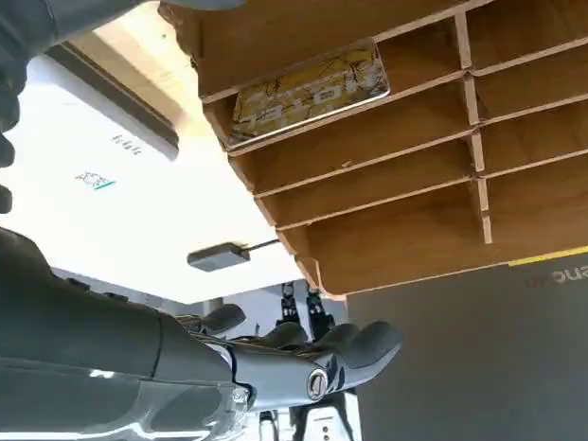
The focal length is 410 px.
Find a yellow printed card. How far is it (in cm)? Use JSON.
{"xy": [309, 92], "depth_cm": 13.7}
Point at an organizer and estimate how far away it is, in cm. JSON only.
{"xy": [494, 161], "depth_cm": 18.5}
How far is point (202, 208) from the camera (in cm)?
43.3
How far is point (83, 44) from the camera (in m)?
0.23
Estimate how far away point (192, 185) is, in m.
0.38
